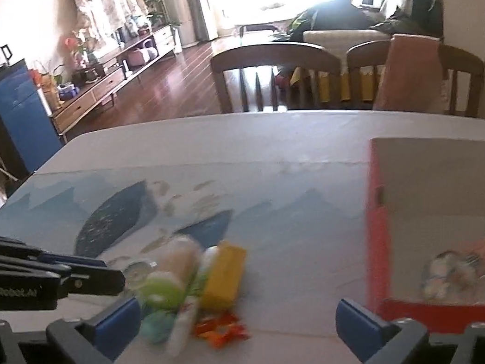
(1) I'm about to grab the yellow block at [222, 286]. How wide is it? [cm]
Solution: ~3.0 cm
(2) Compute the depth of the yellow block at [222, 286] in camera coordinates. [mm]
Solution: ~332 mm
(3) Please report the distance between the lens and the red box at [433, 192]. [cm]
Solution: ~36.0 cm
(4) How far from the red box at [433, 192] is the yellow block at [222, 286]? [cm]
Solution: ~26.4 cm
